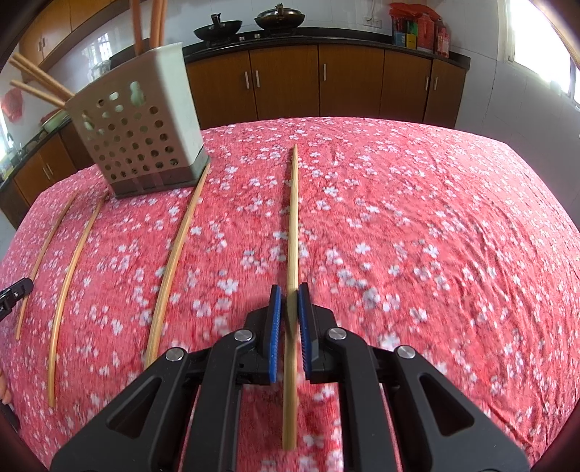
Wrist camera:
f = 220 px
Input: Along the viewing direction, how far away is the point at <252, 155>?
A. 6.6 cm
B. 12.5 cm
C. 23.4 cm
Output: C. 23.4 cm
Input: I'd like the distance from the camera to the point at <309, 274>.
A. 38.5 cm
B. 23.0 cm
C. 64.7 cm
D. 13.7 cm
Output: D. 13.7 cm
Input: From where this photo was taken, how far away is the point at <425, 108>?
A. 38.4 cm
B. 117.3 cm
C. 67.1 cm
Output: B. 117.3 cm
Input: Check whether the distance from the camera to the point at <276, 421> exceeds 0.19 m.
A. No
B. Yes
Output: A. No
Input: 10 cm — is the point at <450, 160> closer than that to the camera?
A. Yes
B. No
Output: B. No
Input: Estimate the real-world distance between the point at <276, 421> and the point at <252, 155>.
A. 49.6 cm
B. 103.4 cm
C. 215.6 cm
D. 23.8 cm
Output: D. 23.8 cm
